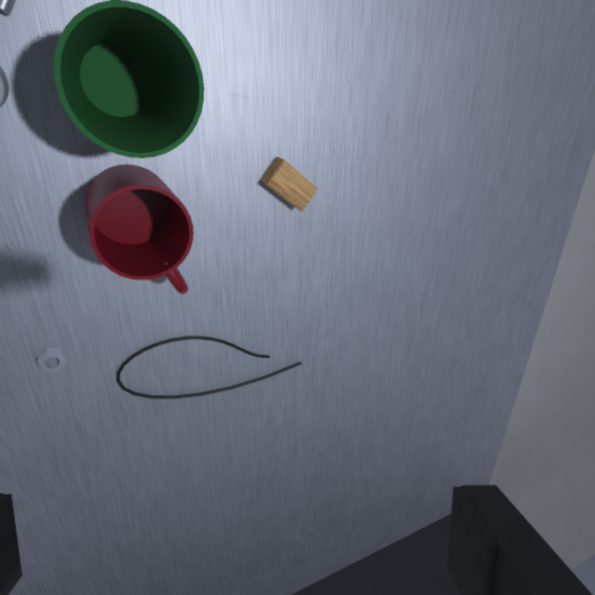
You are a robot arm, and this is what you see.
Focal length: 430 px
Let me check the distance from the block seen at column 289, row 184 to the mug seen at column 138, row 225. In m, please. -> 0.141 m or so.
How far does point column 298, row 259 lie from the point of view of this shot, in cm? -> About 46.9 cm from the camera.
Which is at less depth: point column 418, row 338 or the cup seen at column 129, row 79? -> The cup seen at column 129, row 79, I think.
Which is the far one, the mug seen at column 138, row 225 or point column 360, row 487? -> Point column 360, row 487 is further.
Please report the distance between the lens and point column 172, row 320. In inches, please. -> Its depth is about 17.1 in.
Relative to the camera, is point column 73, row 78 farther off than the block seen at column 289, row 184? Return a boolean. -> False
